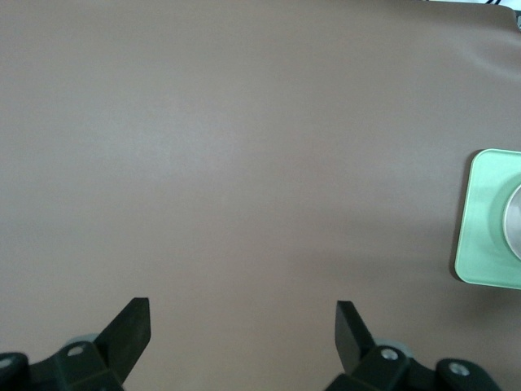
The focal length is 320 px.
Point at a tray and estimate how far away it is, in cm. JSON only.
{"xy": [489, 220], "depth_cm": 61.5}
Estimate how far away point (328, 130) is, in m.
0.62
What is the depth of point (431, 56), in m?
0.61
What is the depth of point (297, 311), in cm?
63.8
